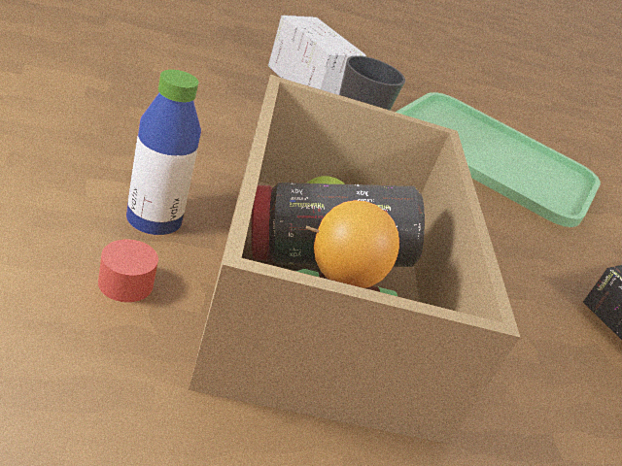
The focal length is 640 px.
Input: Depth to the spot at <113, 295>, please.
Output: approximately 507 millimeters
Input: closer one? the cylinder at <127, 270> / the spot at <427, 94>
Output: the cylinder at <127, 270>
Input: Give the depth of the bottle at <165, 156> relative to the camera.
Output: approximately 536 millimeters
